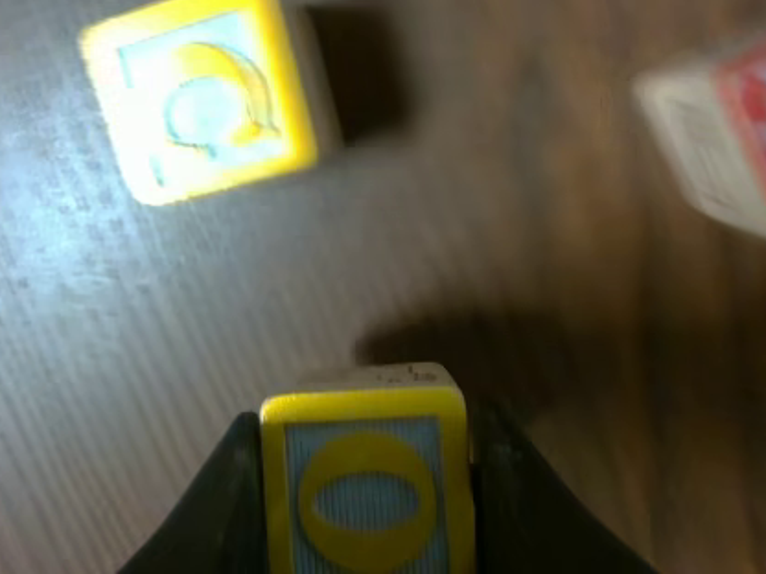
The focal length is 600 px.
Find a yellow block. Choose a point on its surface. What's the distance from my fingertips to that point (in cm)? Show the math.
Where the fingertips would meet: at (348, 459), depth ≈ 9.5 cm
Yellow block: at (190, 59), depth ≈ 9.2 cm
Forward = object depth − fingertip depth = 9.2 − 9.5 = -0.3 cm
Right of the fingertips ≈ -2.4 cm
Down from the fingertips ≈ -6.3 cm
Straight-line distance = √(forward² + right² + down²) = √((-0.3)² + (-2.4)² + (-6.3)²) = 6.7 cm
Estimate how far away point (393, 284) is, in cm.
12.6
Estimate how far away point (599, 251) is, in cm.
12.0
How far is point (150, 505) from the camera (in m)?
0.145
